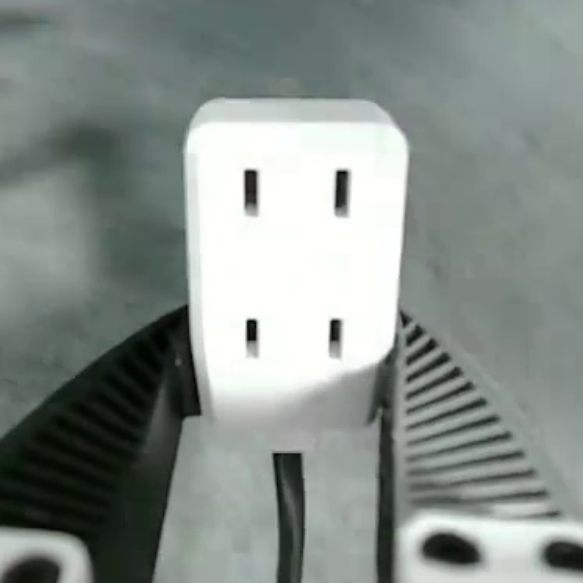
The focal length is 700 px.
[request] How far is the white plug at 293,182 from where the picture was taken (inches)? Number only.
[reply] 4.0
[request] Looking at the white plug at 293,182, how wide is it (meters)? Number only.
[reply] 0.032
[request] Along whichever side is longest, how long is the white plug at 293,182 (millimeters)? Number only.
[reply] 55
